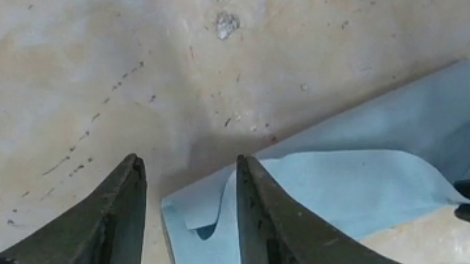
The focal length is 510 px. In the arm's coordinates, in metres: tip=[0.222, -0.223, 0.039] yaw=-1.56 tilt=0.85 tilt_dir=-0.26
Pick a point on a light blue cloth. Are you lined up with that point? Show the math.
Light blue cloth: pixel (374, 167)
Spot straight below the gripper: (167, 154)
Gap right in the image ≈ 0.078 m
Gap up in the image ≈ -0.008 m
Image right, in the arm's axes = (cos(yaw), sin(yaw)) = (cos(-1.56), sin(-1.56)) = (0.011, -1.000)
Image up, in the arm's axes = (-sin(yaw), cos(yaw)) = (1.000, 0.011)
Move = gap right × image right + gap up × image up = 0.078 × (0.011, -1.000) + (-0.008) × (1.000, 0.011) = (-0.007, -0.078) m
Goal = tip + move = (0.222, -0.223) + (-0.007, -0.078) = (0.215, -0.301) m
Length of the move = √((-0.007)² + (-0.078)²) = 0.078 m
Lined up (within 0.02 m)? 0.078 ≥ 0.02, so no
